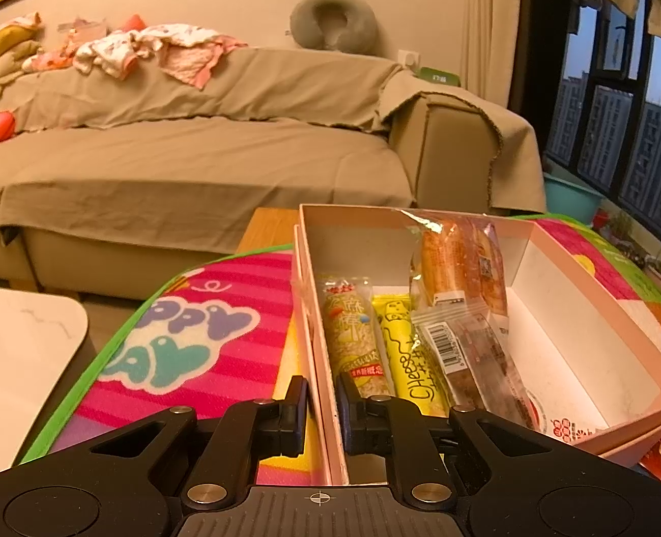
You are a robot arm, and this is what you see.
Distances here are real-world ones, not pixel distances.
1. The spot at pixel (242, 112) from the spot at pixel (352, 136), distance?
about 423 mm
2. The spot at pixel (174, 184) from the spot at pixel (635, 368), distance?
about 825 mm
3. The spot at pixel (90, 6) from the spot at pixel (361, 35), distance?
about 1238 mm
